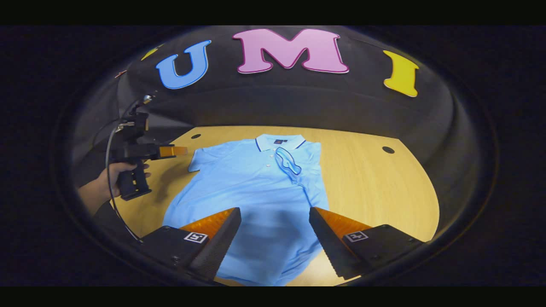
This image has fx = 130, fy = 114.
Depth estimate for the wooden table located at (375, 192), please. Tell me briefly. About 9.8 inches from the camera.
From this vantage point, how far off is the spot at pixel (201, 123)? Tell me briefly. I'd estimate 26.2 inches.
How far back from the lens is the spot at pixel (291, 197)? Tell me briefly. That's 10.9 inches.
